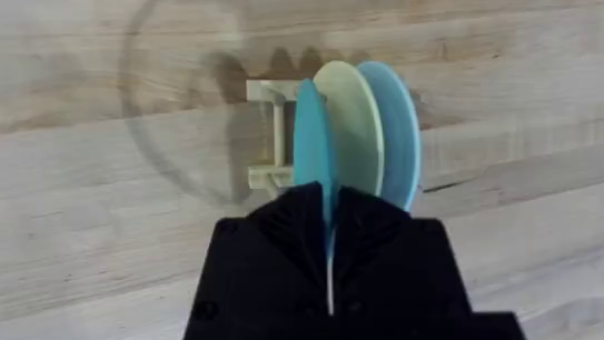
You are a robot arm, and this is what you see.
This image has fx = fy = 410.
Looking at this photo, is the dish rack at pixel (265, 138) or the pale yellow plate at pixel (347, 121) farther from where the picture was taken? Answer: dish rack
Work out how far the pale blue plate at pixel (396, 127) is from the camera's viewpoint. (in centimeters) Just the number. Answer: 23.5
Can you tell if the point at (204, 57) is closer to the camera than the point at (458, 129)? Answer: yes
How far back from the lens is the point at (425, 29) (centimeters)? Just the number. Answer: 33.4
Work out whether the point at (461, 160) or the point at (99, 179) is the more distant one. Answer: point at (461, 160)
